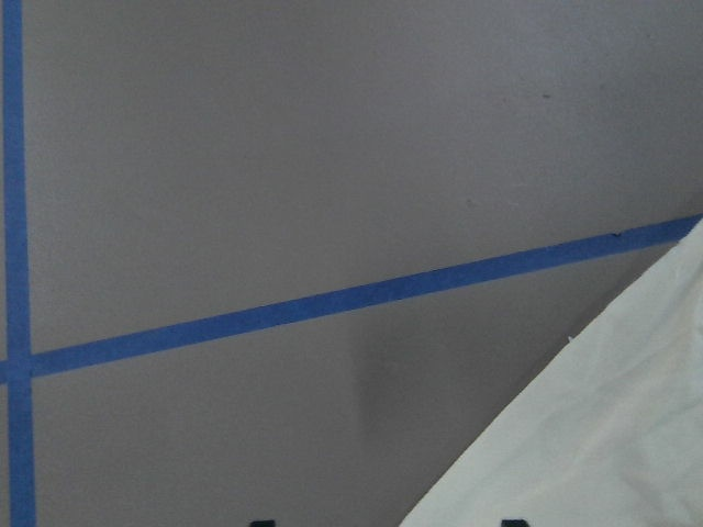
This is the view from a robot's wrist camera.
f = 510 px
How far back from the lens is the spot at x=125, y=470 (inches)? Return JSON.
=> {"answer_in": 8.0}
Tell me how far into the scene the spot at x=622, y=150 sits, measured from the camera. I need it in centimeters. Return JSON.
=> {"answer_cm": 24.4}
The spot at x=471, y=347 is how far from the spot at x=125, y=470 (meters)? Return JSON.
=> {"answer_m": 0.149}
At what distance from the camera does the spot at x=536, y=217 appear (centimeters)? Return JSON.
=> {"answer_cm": 23.4}
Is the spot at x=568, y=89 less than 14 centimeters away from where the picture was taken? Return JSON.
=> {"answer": false}
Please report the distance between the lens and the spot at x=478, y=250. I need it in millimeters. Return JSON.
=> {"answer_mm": 230}
